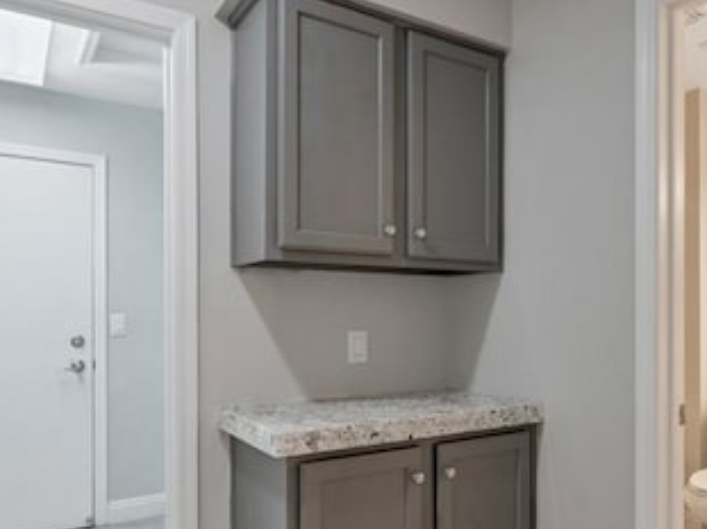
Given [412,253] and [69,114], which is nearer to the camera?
[412,253]

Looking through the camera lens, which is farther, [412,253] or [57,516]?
[57,516]

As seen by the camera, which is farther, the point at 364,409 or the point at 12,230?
the point at 12,230

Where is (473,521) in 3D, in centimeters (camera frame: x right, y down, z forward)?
(39, 81, 182)

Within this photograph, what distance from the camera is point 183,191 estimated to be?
79.5 inches

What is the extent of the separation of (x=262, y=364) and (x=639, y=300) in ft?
4.01

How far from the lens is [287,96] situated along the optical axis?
1840 millimetres

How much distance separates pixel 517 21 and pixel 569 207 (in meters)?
0.75

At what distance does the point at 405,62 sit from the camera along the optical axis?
2056mm

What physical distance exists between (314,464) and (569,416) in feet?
2.78

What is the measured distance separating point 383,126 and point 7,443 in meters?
2.86

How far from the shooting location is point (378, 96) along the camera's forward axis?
1.99m

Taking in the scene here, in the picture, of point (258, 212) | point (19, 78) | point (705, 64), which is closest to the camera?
point (258, 212)

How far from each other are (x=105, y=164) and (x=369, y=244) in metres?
2.48

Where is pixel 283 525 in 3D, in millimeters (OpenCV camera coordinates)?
(-175, 685, 1569)

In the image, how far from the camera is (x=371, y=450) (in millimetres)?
1662

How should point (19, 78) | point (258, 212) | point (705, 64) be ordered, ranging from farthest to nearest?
point (19, 78), point (705, 64), point (258, 212)

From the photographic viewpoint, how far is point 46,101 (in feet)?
12.3

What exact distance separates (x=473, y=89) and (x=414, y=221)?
553 mm

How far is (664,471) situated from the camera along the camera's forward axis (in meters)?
1.58

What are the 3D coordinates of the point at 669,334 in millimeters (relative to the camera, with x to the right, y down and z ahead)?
(901, 200, 1616)

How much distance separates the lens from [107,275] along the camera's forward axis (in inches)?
150

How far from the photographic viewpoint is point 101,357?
3741 millimetres
